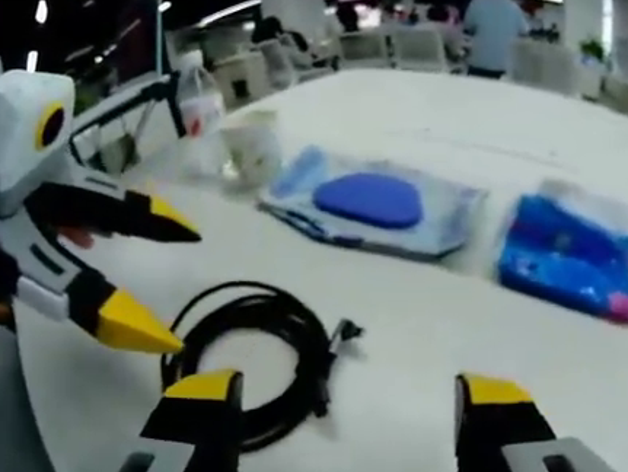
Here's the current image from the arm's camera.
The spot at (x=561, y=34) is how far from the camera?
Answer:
2992 mm
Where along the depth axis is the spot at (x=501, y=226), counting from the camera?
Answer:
239 mm
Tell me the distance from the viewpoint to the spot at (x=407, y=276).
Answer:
218 mm
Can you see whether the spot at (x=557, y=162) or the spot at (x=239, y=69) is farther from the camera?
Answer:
the spot at (x=239, y=69)
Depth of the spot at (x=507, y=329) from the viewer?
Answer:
163 mm
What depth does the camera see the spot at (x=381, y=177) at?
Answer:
313 mm
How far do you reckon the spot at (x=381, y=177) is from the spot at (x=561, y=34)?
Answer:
5790 mm
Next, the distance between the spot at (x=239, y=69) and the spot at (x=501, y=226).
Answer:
4896 mm
